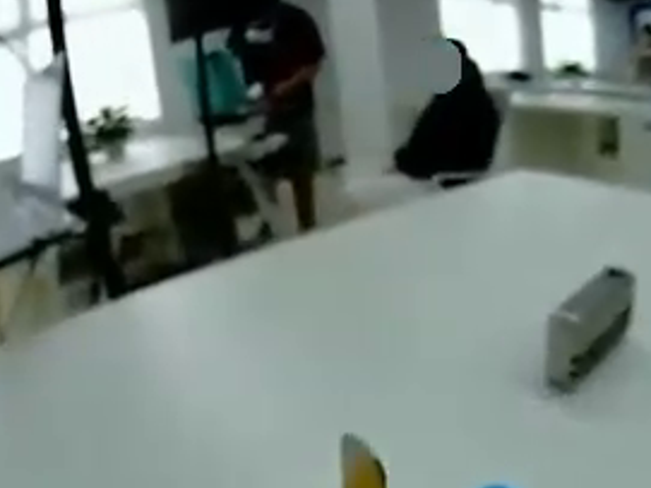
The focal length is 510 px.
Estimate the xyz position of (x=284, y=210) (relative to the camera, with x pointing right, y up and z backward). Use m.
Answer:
(-0.220, 0.180, -2.731)

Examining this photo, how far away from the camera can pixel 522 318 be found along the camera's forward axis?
0.489 meters

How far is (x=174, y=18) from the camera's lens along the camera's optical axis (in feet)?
5.778

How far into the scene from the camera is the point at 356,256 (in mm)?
715

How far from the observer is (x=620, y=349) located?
40.3 cm

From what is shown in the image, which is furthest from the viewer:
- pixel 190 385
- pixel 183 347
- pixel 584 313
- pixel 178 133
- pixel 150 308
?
pixel 178 133

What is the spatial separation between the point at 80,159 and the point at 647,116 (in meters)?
2.448

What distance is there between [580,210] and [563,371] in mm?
516

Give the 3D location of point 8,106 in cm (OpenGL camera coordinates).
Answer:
(-258.0, 114.4, -346.3)

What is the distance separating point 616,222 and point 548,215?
4.56 inches

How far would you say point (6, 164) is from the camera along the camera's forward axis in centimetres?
355.1

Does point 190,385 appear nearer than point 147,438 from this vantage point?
No

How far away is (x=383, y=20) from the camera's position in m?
3.719

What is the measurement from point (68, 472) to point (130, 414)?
86 mm

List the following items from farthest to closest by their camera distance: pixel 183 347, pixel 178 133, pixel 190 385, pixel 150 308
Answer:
pixel 178 133, pixel 150 308, pixel 183 347, pixel 190 385

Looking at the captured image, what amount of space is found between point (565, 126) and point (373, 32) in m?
1.648

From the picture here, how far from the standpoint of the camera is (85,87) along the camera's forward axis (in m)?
3.777

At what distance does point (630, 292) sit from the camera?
39.1cm

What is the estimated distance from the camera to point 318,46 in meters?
2.540

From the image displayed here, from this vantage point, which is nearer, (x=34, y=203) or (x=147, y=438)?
(x=147, y=438)

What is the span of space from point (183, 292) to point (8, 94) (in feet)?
12.739

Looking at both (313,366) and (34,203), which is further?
(34,203)

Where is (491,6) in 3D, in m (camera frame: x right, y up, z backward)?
(1.752, 2.618, -4.910)
